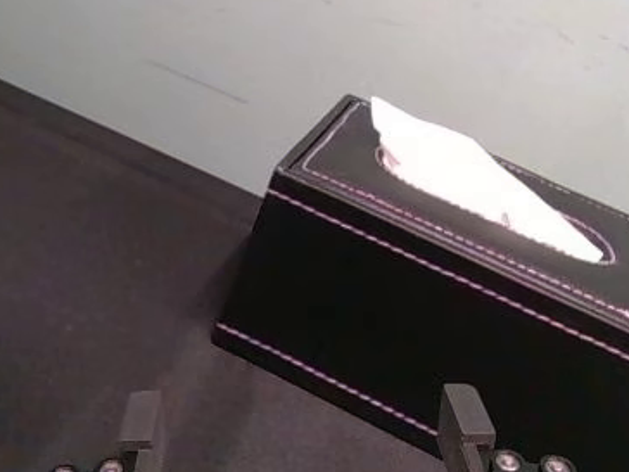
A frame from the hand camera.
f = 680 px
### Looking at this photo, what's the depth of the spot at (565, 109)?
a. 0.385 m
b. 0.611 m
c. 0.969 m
b

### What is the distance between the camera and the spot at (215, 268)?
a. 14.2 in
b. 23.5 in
a

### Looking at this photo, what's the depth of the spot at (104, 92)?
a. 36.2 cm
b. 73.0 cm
b

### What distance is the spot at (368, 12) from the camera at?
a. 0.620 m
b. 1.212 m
a

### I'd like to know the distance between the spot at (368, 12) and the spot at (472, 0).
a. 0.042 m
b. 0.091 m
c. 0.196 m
b

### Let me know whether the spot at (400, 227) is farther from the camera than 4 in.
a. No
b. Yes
b

